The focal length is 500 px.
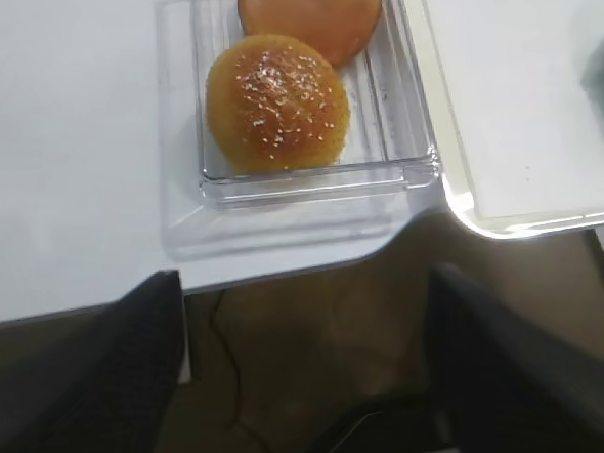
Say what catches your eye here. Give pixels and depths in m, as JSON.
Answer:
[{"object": "bun box", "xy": [300, 179], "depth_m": 0.279}]

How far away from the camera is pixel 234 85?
11.04 inches

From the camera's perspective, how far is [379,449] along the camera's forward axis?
91.3 centimetres

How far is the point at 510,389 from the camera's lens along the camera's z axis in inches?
3.16

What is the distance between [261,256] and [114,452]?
0.230 metres

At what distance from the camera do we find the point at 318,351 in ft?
3.473

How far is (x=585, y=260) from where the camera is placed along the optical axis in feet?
3.689

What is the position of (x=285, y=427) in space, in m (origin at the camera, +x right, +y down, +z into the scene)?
(-0.033, 0.396, 1.012)

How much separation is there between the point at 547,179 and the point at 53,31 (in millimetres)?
359

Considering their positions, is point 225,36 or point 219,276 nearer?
point 219,276

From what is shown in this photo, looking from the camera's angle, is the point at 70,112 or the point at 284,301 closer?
the point at 70,112

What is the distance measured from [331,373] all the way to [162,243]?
801 mm

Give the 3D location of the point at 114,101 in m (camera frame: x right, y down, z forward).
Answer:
(-0.129, -0.086, 0.344)

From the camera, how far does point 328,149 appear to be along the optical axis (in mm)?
292

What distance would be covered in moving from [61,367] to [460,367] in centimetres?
7.2

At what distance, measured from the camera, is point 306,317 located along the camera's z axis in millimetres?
1078

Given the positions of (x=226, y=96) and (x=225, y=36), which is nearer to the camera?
(x=226, y=96)

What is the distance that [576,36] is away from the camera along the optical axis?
36.3 centimetres
